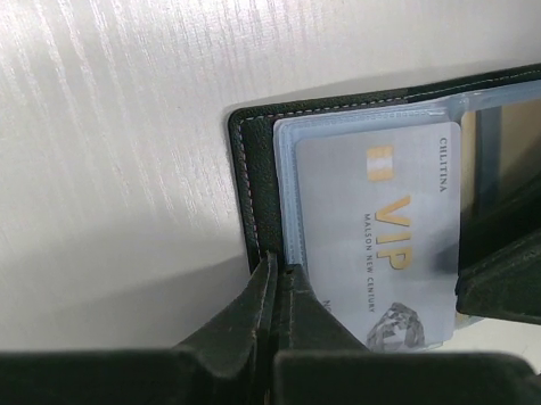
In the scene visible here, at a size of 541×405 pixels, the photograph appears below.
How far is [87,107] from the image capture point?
12.1 centimetres

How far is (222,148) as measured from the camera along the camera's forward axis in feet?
0.451

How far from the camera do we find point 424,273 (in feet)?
0.512

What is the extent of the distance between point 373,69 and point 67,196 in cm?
10.3

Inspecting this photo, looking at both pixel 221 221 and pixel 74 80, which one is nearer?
pixel 74 80

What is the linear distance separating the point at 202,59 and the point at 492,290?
110mm

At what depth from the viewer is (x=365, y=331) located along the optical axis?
15.8 centimetres

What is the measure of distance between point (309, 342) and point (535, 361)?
0.720 ft

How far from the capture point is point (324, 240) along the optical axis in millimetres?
146

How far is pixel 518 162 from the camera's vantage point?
16.6 cm

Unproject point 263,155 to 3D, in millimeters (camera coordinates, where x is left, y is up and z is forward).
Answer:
(2, 15, 139)

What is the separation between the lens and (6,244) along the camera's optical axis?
0.121 meters

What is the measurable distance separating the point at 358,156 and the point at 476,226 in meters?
0.052

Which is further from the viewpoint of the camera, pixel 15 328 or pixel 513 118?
pixel 513 118

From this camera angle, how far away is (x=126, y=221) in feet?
0.431

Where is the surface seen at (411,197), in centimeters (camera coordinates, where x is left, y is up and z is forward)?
(-4.8, 0.2, 14.7)

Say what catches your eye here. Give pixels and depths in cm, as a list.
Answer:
- silver-grey credit card [394, 236]: 15.0 cm
- tan-gold card [525, 139]: 16.5 cm
- black wallet [247, 157]: 13.9 cm

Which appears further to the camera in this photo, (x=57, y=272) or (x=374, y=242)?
(x=374, y=242)
